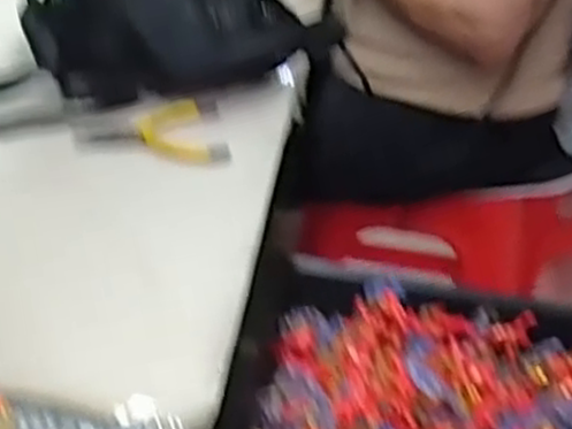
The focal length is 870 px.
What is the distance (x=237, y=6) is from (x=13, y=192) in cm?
28.3

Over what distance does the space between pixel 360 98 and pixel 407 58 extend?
80 mm

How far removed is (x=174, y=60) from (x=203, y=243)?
0.255 m

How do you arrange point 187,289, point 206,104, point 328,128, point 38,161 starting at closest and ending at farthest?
point 187,289, point 38,161, point 206,104, point 328,128

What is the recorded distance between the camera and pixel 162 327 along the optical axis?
525mm

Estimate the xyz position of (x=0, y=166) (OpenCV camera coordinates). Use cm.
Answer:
(-22.4, -3.8, 66.4)

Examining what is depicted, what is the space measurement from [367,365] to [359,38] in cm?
54.0

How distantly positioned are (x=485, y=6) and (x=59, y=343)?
2.219 ft

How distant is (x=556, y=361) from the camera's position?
2.698ft

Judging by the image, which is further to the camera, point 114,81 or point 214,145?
point 114,81

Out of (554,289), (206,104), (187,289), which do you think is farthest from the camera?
(554,289)

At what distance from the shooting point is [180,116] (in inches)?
29.13

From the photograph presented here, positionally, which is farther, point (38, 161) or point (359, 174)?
point (359, 174)

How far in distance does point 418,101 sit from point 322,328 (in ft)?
1.211

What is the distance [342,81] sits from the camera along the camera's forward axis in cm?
111.6

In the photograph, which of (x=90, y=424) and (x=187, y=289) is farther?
(x=187, y=289)

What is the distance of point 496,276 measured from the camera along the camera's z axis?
1.310 m

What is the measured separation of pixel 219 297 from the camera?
1.795 ft

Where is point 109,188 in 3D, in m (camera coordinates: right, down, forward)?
(-0.134, -0.020, 0.651)

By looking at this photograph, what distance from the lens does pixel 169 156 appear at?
688 mm

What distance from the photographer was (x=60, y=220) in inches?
24.11

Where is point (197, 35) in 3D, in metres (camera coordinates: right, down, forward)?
(-0.081, -0.163, 0.789)

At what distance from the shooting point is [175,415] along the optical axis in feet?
1.505
